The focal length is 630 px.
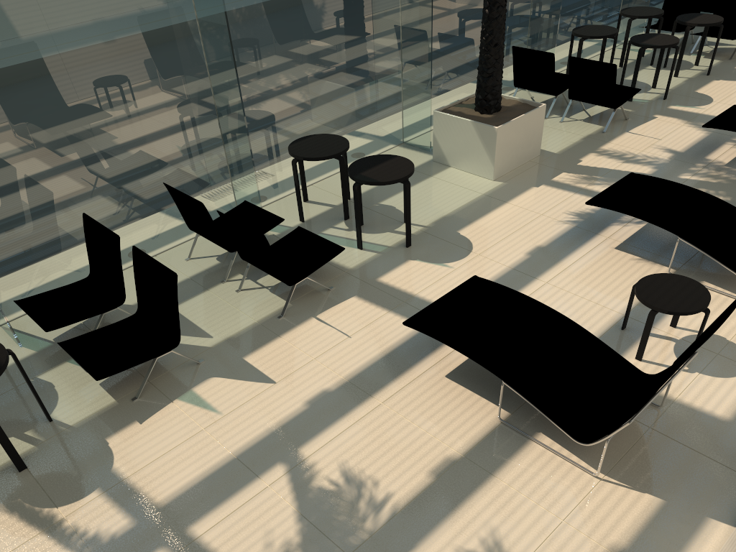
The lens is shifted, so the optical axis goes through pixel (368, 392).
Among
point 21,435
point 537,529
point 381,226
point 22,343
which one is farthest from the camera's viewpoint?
point 381,226

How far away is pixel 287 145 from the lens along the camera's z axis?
24.4 ft

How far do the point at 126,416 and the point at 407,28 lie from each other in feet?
19.6

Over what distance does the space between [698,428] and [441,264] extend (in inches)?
116

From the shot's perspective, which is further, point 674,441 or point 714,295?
point 714,295

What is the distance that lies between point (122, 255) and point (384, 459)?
3921mm

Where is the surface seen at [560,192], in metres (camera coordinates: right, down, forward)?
(2.29, -2.36, 7.42)

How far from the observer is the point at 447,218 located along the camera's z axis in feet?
23.3

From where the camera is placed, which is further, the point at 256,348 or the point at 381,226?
the point at 381,226

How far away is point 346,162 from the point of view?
23.9ft

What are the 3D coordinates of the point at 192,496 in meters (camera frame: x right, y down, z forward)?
(-1.22, 0.72, 4.36)

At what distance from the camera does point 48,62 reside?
5323 mm

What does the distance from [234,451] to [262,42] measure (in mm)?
4581

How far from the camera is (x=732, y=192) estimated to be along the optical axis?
7.18 meters

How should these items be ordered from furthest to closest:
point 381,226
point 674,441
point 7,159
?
point 381,226, point 7,159, point 674,441

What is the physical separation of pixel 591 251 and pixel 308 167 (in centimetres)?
360

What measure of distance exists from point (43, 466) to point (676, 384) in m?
4.88

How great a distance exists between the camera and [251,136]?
7.04m

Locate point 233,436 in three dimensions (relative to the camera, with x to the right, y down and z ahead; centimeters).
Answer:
(-103, 34, 477)

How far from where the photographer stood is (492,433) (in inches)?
183

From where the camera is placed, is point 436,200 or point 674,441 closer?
point 674,441

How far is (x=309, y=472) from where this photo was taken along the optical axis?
4.46m

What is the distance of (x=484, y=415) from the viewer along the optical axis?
4778 millimetres
